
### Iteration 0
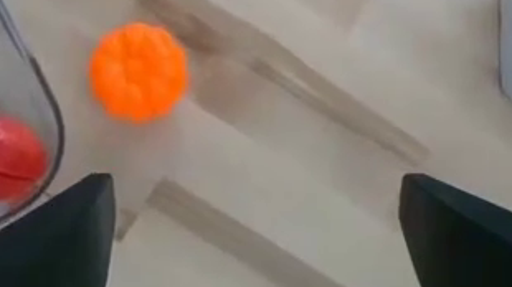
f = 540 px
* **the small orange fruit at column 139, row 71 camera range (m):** 0.27

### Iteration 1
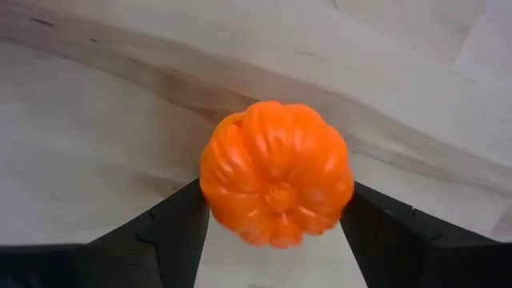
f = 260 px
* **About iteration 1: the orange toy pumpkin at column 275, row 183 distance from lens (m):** 0.09
